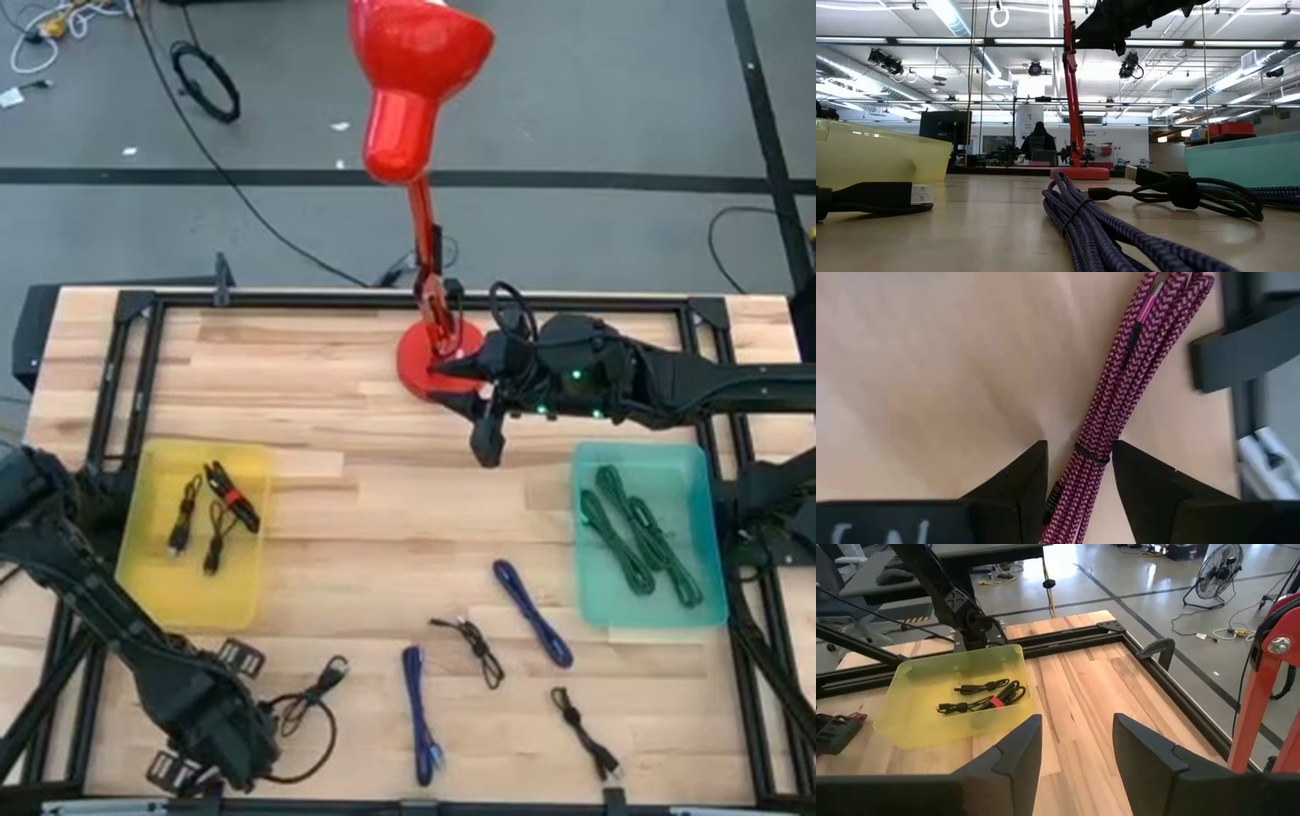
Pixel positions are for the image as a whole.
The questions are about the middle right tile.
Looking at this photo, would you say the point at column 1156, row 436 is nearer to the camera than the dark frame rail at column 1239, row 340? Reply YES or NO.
NO
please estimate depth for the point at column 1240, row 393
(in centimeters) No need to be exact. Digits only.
13
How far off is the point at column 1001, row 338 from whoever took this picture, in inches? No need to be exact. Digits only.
4
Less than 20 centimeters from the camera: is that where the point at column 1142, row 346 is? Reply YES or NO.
YES
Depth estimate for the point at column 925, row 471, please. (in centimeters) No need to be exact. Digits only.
11
